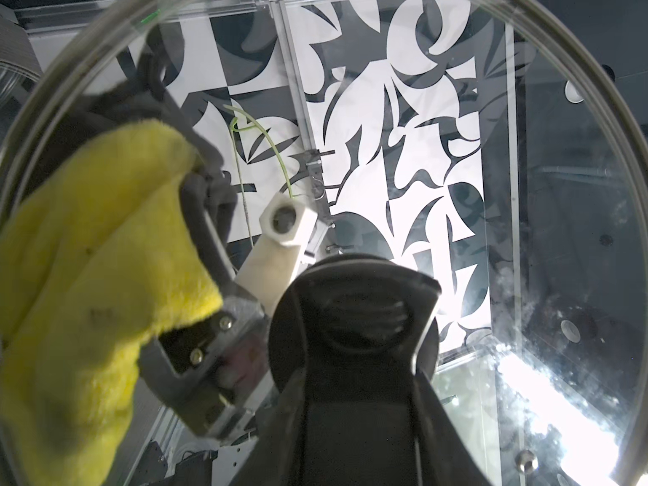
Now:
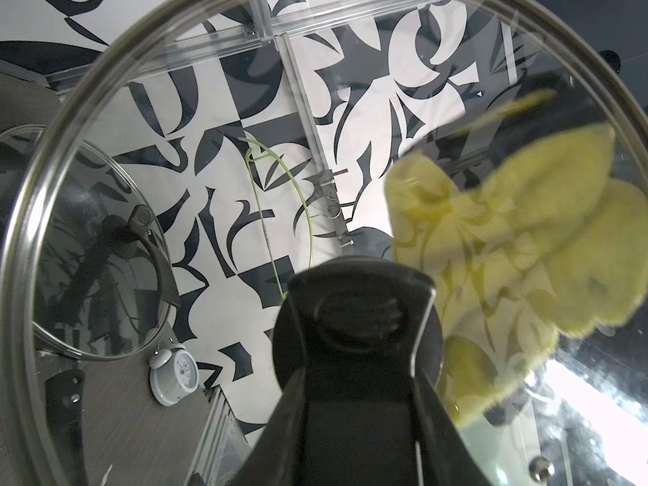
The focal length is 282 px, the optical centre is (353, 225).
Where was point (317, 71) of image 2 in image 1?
[313, 45]
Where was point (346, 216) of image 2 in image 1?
[330, 199]
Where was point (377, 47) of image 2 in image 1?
[376, 28]
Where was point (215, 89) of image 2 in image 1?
[203, 49]
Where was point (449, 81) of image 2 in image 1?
[446, 74]
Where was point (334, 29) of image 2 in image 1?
[333, 3]
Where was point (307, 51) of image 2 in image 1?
[304, 22]
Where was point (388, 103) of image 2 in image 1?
[383, 89]
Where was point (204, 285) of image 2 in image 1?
hidden
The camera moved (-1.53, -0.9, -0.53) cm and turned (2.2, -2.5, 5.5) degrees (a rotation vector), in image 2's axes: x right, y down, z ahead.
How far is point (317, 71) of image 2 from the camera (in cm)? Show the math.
Match in image 1: (313, 45)
Lens distortion: small, but non-square pixels can throw off triangulation
Estimated depth ~ 69.1 cm
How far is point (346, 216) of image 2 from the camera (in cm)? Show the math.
Match in image 1: (330, 199)
Lens distortion: small
Corrected for the turn = (330, 199) rotated by (-2.2, 2.5, -5.5) degrees = (341, 212)
Shift in x = 341 - 346 = -5 px, too small to triangulate
Estimated depth ~ 75.7 cm
